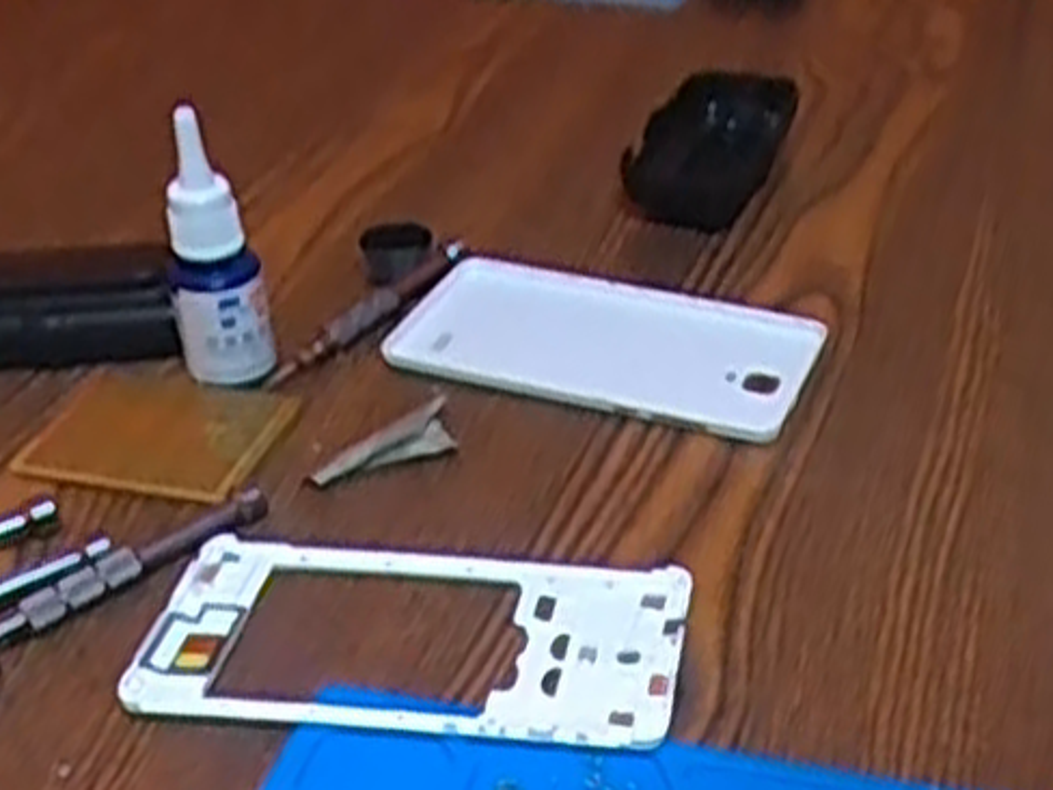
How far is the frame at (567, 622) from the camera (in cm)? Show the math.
Edges: (152, 626), (682, 663)
Actual size ≈ 14.4 cm
Size in pixels = √((682 - 152)² + (663 - 626)²) = 531 px
Focal length ≈ 1490 px
Distance = focal length · actual size / size in pixels = 1490 · 14.4 / 531 = 40.4 cm
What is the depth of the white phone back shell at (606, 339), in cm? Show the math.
Edges: (409, 311), (802, 389)
Actual size ≈ 14.1 cm
Size in pixels = √((802 - 409)² + (389 - 311)²) = 401 px
Distance = focal length · actual size / size in pixels = 1490 · 14.1 / 401 = 52.4 cm
